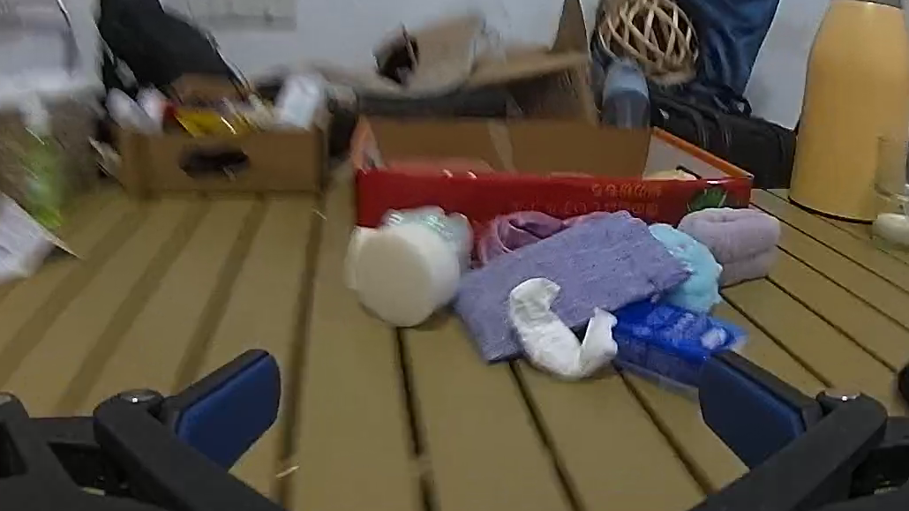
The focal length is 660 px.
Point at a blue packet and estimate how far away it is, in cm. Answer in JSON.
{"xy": [677, 334], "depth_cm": 35.1}
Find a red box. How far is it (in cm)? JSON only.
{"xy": [549, 197], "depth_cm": 50.2}
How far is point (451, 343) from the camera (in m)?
0.382
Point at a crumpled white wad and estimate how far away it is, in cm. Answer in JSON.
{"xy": [553, 329], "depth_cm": 35.7}
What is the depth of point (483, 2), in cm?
124.3
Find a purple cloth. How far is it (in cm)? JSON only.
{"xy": [567, 281], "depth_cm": 39.2}
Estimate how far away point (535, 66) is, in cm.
86.8
